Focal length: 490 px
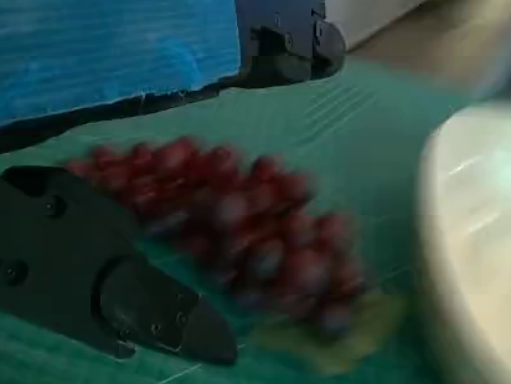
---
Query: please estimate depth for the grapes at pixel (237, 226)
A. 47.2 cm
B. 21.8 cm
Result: B.
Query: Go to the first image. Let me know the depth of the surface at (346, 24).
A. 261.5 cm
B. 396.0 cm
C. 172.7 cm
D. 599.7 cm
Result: C.
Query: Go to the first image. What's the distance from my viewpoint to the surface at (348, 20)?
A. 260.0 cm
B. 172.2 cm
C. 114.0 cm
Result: B.
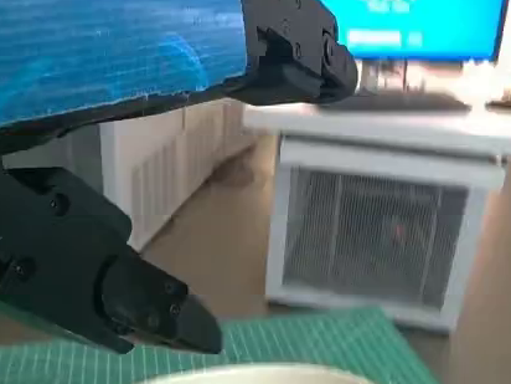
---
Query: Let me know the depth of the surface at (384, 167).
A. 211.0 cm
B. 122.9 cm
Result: B.
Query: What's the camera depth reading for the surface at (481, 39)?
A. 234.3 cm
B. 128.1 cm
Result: B.
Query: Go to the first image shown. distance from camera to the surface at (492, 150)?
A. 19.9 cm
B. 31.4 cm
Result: B.
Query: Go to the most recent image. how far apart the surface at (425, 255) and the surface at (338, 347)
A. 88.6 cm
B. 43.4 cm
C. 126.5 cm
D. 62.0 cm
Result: C.
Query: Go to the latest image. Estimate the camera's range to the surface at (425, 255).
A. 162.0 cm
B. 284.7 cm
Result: A.
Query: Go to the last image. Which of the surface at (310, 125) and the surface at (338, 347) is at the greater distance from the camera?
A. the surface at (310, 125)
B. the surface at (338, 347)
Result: A.
